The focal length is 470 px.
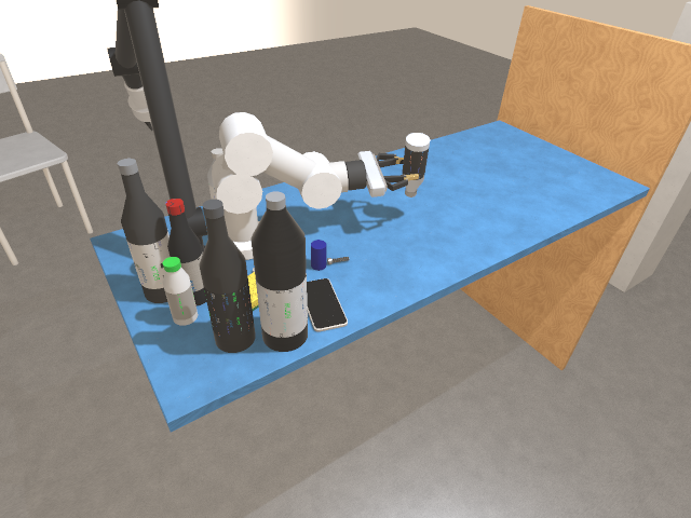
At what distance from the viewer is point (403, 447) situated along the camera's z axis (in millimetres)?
1659

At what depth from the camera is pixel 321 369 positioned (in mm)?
1911

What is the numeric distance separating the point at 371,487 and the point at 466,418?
1.479 feet

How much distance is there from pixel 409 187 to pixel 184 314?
60.8 cm

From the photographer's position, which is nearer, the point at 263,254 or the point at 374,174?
the point at 263,254

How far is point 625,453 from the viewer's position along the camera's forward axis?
1.667 m

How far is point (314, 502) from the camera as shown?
59.19 inches

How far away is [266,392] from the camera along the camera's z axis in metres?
1.819

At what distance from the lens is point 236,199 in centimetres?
99.3

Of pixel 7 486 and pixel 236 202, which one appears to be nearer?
pixel 236 202

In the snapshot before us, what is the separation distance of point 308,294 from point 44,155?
6.499 ft

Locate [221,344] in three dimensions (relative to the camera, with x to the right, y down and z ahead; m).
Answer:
(-0.228, 0.158, 0.867)

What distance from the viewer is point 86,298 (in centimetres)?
218.7

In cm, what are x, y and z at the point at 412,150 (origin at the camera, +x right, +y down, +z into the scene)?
(15.5, -24.9, 108.2)

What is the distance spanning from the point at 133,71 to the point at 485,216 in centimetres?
94.6

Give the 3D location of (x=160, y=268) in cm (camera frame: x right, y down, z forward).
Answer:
(-36.2, 1.8, 92.0)

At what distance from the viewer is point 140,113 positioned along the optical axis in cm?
123.1

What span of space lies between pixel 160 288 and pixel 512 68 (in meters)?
1.411

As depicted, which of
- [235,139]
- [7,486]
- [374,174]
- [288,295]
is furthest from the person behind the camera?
[7,486]

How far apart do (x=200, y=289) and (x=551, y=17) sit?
4.487 ft

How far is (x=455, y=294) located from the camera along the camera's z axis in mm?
2289

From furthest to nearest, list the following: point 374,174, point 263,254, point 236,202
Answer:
point 374,174, point 236,202, point 263,254

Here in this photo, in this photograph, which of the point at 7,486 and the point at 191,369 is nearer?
the point at 191,369
